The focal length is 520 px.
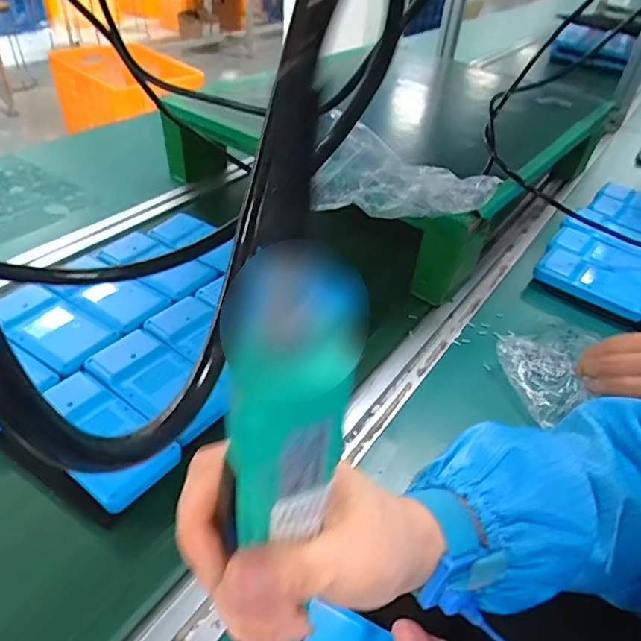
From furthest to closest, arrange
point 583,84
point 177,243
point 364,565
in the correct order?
point 583,84 > point 177,243 > point 364,565

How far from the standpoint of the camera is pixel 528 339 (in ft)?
1.916

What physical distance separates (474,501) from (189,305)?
15.63 inches

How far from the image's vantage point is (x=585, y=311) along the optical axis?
64.6cm

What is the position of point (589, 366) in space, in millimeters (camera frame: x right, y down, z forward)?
(249, 42, 476)

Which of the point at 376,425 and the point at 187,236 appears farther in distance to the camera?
the point at 187,236

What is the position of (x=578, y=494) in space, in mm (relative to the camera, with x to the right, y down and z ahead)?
(134, 90, 267)

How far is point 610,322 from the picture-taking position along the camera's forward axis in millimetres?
630

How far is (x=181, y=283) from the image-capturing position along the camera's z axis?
59.6cm

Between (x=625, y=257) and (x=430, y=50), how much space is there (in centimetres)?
164.3

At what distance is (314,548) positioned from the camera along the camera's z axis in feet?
0.568

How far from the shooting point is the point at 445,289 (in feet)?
2.158

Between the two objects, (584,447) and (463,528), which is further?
(584,447)

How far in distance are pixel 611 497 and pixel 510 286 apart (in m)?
0.430

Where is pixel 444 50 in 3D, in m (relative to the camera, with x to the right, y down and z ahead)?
(0.454, -0.990, 1.888)

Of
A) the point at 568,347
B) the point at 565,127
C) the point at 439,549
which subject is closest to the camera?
the point at 439,549

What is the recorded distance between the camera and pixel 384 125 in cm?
277.3

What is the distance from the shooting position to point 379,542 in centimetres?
19.9

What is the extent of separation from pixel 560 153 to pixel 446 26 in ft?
3.363

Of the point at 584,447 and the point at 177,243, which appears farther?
the point at 177,243

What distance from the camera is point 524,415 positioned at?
0.523 meters

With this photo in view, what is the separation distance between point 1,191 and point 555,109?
3.015ft

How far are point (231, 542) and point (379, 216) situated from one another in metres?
0.398
